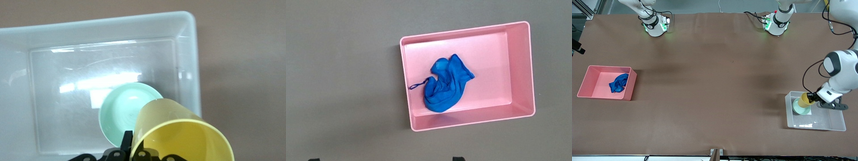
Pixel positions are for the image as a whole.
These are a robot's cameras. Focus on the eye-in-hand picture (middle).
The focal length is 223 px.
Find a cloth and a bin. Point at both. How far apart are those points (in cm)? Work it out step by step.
Cloth: pixel (446, 85), depth ≈ 62.8 cm
Bin: pixel (521, 74), depth ≈ 59.3 cm
Gap in the image plane ≈ 19.7 cm
Depth gap = 62.8 - 59.3 = 3.5 cm
Straight-line distance = √(gap in the image plane² + depth gap²) = √(19.7² + 3.5²) = 20.0 cm
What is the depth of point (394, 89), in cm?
65.5
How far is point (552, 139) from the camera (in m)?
0.674
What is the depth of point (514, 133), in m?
0.672
